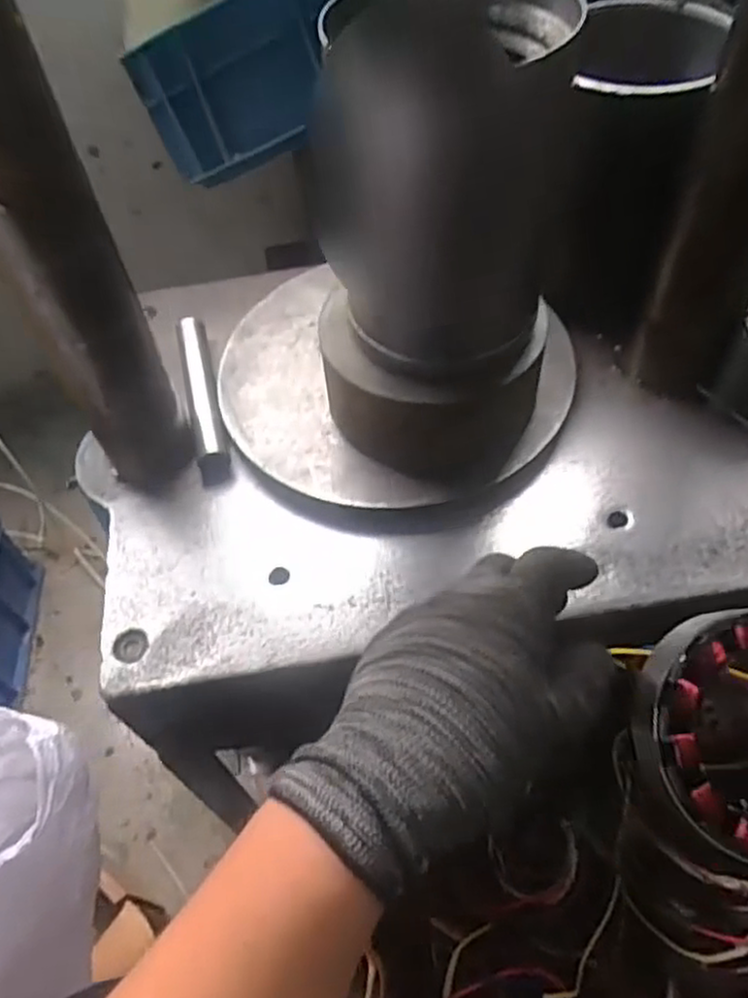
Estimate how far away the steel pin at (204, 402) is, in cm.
55.4
